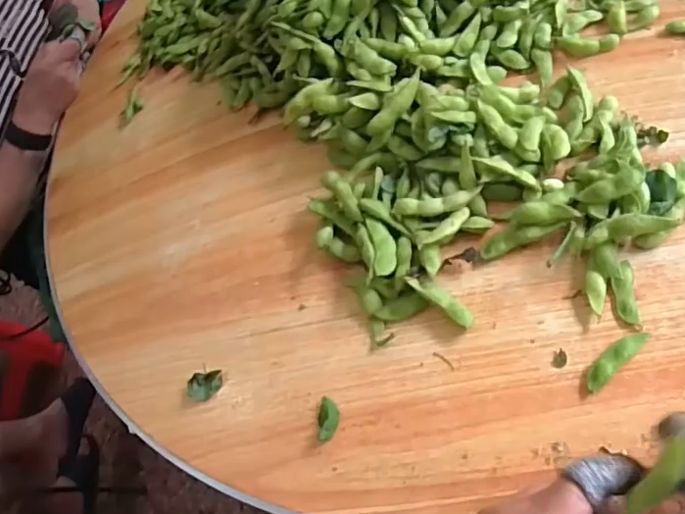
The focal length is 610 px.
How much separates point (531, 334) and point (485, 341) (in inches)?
1.08

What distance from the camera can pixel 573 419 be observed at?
0.301 m

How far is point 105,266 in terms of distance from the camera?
0.540 meters

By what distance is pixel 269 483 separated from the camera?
0.366m

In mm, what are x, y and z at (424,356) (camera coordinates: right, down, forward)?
(49, 59, 356)

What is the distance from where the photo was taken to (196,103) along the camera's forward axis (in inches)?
23.46

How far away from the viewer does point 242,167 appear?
0.513m

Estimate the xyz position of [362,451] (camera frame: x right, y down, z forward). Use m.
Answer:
(0.010, 0.114, 0.348)

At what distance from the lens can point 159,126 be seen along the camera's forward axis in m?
0.610

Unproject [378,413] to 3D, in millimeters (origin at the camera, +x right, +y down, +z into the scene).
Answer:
(20, 93, 355)

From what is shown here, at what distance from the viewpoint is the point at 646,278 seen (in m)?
0.317

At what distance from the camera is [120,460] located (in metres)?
1.431

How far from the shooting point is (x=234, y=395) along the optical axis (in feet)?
1.330
